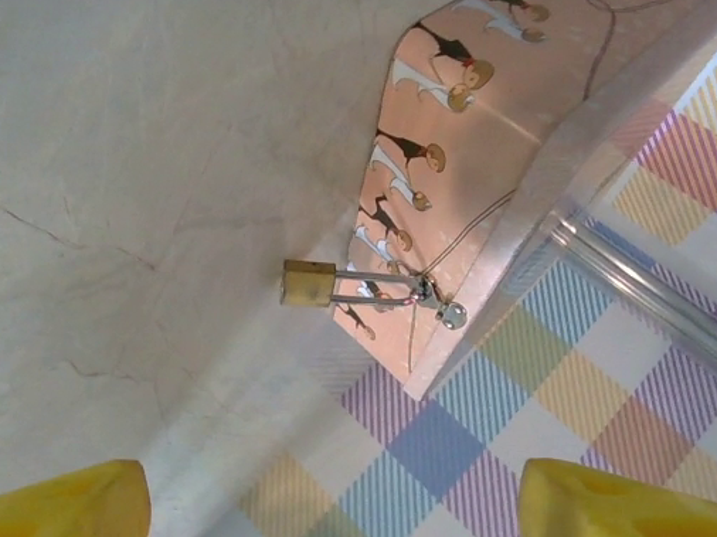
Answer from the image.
**Question:** Given pixel 106,138 and pixel 206,248, return the one farther from the camera.
**Answer:** pixel 206,248

**Question:** Is the gap between the camera and the pink tin at pixel 476,122 smaller than 20 inches? Reply YES or NO.
**Answer:** YES

**Question:** Estimate the camera's range to pixel 115,373. (Unit: inches)
**Answer:** 8.8

**Question:** Which is closest to the camera between pixel 277,173 and pixel 662,376?
**Answer:** pixel 277,173

